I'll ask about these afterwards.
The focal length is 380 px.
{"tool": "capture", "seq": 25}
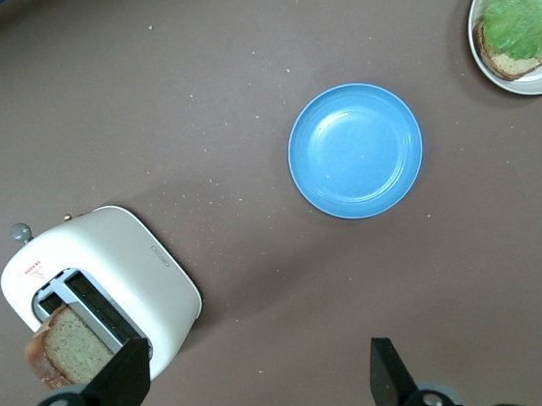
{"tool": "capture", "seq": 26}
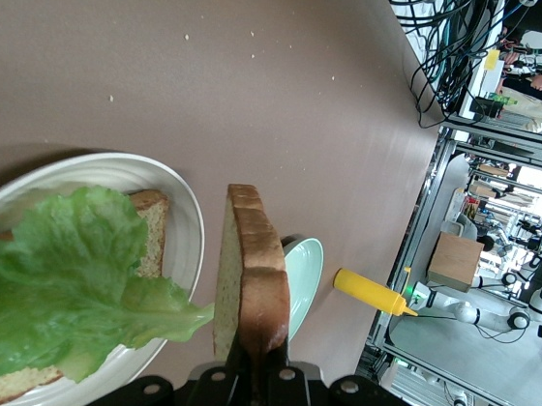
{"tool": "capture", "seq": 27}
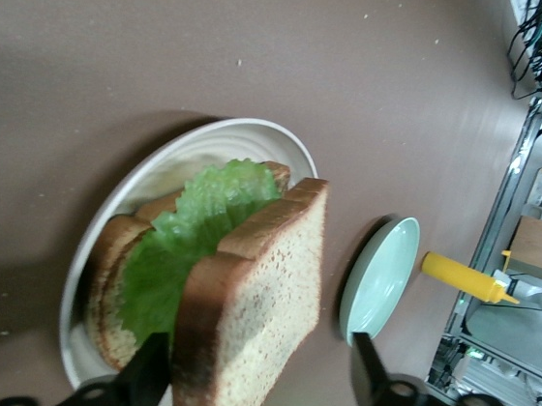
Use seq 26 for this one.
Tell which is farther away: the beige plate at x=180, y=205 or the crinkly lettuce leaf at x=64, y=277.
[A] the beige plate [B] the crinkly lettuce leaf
[A] the beige plate
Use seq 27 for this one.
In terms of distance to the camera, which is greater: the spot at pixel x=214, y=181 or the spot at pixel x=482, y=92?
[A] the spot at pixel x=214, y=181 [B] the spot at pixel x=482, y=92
[B] the spot at pixel x=482, y=92
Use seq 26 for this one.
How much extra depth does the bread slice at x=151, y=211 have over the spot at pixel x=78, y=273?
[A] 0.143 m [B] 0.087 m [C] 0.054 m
[C] 0.054 m
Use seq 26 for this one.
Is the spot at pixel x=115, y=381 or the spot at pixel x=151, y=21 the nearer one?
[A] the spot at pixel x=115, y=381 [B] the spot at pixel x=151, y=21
[B] the spot at pixel x=151, y=21
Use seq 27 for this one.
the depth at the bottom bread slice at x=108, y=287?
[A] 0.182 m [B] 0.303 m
[A] 0.182 m
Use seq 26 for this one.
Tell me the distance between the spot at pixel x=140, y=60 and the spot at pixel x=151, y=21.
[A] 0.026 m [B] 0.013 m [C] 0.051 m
[A] 0.026 m
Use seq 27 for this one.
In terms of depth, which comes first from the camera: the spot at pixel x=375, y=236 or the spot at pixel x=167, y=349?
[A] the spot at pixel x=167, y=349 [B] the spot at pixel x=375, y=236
[A] the spot at pixel x=167, y=349
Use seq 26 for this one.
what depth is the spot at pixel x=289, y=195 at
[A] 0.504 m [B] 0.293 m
[A] 0.504 m
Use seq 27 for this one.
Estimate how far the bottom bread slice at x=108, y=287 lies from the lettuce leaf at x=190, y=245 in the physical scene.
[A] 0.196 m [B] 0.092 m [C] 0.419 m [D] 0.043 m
[D] 0.043 m
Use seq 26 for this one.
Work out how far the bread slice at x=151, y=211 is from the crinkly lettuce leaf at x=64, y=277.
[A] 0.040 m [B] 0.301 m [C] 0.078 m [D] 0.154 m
[C] 0.078 m
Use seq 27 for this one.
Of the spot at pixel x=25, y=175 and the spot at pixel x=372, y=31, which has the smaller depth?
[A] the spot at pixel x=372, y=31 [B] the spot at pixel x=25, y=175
[B] the spot at pixel x=25, y=175
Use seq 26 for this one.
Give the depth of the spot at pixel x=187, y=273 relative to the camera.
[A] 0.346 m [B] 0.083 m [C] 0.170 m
[A] 0.346 m
